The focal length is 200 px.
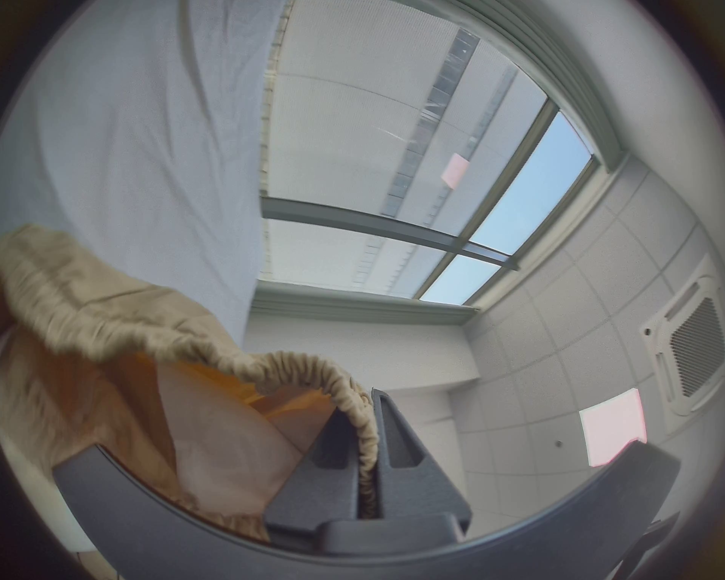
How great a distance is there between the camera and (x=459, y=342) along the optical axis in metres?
2.522

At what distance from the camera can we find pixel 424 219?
1525 mm

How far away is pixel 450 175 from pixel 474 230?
556 millimetres

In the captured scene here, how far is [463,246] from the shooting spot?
165.7 cm

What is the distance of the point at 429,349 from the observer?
7.576 ft

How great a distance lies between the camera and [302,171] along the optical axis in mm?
1109

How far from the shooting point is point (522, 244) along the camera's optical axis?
5.949ft

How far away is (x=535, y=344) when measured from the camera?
1.639m

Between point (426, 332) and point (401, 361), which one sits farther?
point (426, 332)

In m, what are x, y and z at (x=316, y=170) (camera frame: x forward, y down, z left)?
(1.122, -0.765, 0.293)

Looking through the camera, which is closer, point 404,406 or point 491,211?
point 491,211

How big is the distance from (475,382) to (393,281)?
190.4cm

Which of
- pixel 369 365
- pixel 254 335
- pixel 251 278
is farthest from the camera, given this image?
pixel 369 365

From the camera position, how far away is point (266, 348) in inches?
67.39

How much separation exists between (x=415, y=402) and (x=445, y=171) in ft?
9.201

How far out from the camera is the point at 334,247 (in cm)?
153.1

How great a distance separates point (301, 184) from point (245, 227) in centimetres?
53.3

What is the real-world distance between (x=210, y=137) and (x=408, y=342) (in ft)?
7.813

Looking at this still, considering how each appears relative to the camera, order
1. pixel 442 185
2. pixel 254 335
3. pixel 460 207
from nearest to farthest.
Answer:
pixel 442 185, pixel 460 207, pixel 254 335

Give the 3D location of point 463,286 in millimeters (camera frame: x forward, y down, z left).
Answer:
(2274, -50, -1248)

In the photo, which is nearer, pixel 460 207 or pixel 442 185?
pixel 442 185

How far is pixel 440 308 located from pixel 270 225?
1.968 meters

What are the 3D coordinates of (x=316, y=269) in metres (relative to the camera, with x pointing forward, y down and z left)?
(1.690, -0.178, 0.401)
